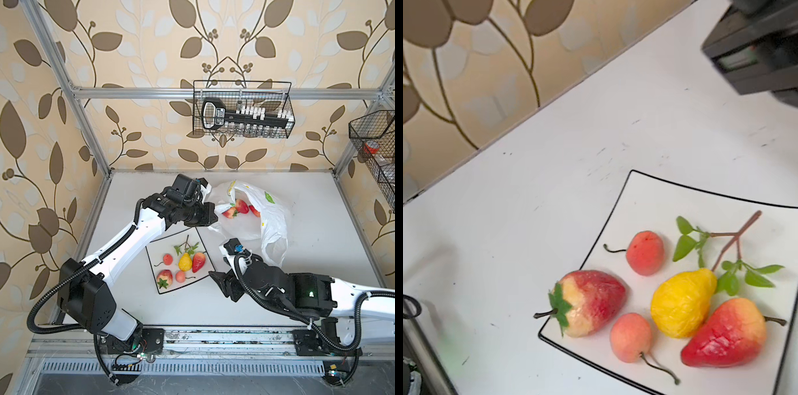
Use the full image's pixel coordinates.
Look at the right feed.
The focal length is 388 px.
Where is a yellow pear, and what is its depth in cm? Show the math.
Location: (682, 300)
Opposite edges: (654, 294), (710, 309)
Span in pixels = sqrt((710 - 654)^2 + (309 - 294)^2) = 58 px
True span: about 5.0 cm
Distance = focal length * true span / span in pixels = 388 * 5.0 / 58 = 33.4 cm
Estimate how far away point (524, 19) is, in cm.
59.9
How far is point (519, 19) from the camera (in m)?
0.594
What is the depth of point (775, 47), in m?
0.143
